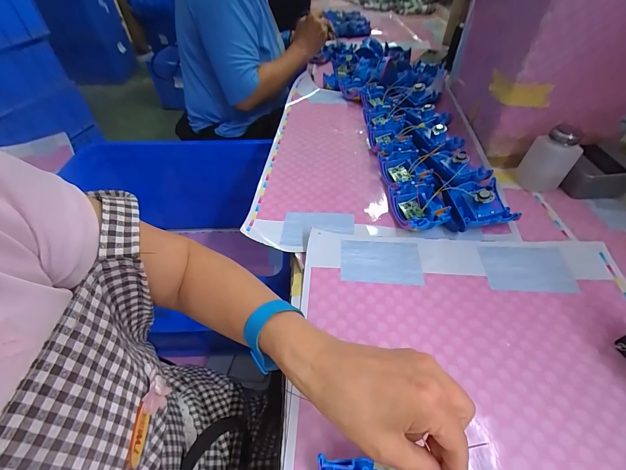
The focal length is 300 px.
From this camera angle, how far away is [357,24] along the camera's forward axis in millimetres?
1281

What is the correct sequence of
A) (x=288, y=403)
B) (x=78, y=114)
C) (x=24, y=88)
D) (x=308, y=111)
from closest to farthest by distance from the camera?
(x=288, y=403), (x=308, y=111), (x=24, y=88), (x=78, y=114)

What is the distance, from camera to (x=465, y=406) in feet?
0.670

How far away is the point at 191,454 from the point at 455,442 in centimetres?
28.0

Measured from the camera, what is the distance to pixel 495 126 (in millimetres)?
504

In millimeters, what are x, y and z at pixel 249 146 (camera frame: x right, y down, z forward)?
(-176, -247, 825)

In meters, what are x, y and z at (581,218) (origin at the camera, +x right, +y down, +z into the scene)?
(0.423, -0.026, 0.465)

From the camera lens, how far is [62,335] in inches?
6.77

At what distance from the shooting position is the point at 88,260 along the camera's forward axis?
0.200 meters

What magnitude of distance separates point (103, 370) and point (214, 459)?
259 mm

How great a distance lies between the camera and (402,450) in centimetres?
19.2

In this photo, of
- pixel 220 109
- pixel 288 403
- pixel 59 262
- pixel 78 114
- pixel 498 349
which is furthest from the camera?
pixel 78 114

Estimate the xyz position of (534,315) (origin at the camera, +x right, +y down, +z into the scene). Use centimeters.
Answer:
(26.7, 9.6, 35.5)

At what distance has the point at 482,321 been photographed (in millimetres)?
349

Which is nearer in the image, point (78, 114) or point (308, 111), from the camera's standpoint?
point (308, 111)

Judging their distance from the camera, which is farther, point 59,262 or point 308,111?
point 308,111

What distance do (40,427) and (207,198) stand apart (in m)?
0.831

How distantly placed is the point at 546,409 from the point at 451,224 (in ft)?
0.779

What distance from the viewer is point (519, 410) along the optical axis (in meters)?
0.288

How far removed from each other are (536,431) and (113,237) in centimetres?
40.2

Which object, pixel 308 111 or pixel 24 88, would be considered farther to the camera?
pixel 24 88

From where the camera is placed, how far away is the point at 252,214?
18.62 inches

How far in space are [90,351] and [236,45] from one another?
2.461 ft
